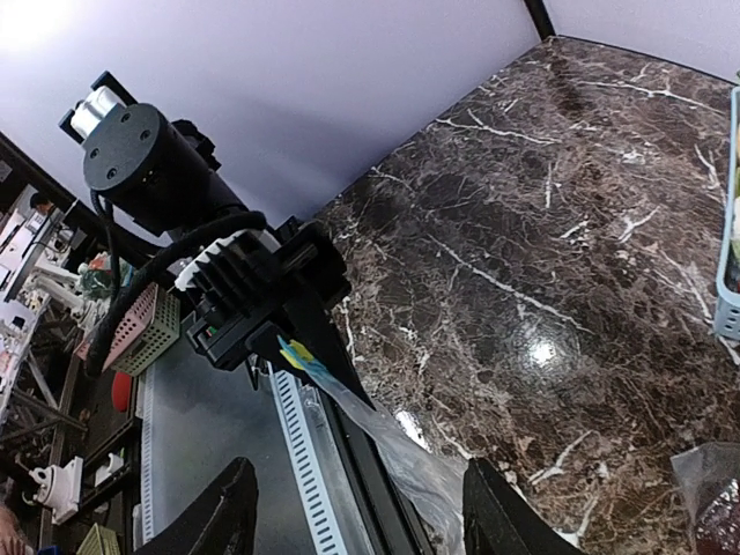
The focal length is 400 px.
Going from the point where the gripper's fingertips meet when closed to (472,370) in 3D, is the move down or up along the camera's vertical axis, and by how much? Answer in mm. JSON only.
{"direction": "down", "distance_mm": 45}

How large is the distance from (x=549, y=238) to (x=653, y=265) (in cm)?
13.2

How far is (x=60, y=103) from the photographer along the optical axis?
52.7cm

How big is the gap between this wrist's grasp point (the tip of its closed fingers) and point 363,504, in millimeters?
337

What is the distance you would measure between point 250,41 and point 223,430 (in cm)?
64.9

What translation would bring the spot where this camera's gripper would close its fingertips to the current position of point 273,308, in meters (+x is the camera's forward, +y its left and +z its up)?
(0.110, 0.045, 0.036)

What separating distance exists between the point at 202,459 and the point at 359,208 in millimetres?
502

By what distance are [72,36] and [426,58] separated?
669mm

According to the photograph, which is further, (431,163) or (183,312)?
(183,312)

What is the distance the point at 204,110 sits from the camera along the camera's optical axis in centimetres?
62.8

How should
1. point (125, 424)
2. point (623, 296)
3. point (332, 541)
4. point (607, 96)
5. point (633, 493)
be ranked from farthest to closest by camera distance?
point (125, 424), point (607, 96), point (332, 541), point (623, 296), point (633, 493)

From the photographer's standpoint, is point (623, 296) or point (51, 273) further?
point (51, 273)

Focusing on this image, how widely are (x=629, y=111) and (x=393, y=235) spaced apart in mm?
417

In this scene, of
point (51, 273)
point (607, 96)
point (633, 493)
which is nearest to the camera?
point (633, 493)

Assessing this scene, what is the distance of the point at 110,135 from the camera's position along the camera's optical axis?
184 mm

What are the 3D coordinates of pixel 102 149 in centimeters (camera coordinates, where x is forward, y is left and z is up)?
(18.2, 14.4, 7.2)

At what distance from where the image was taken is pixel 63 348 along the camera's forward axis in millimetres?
3197

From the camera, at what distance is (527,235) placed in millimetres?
455

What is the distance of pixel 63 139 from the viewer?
1.848 ft

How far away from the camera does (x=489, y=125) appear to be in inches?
24.55

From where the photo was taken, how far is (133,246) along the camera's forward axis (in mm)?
679

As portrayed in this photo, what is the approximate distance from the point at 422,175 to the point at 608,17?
49.7cm

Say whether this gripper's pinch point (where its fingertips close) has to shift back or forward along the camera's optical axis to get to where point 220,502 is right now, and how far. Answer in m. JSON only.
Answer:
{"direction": "back", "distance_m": 0.024}

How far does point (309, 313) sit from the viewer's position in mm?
208

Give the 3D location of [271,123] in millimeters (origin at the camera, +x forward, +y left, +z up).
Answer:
(684, 163, 287)

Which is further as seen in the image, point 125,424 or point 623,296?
point 125,424

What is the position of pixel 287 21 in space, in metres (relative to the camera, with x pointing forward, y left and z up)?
(0.586, 0.126, 0.450)
